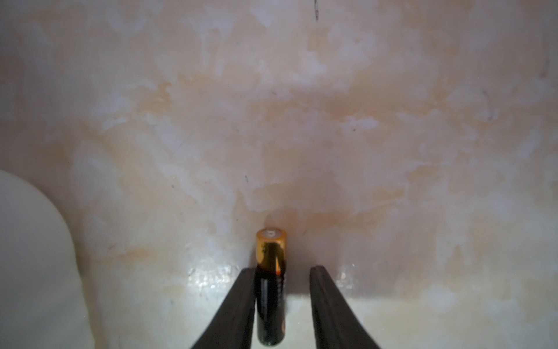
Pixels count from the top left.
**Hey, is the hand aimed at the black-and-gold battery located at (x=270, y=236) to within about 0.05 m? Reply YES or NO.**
YES

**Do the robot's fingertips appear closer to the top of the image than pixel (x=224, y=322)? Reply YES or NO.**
YES

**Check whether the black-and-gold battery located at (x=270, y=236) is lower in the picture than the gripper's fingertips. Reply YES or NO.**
NO

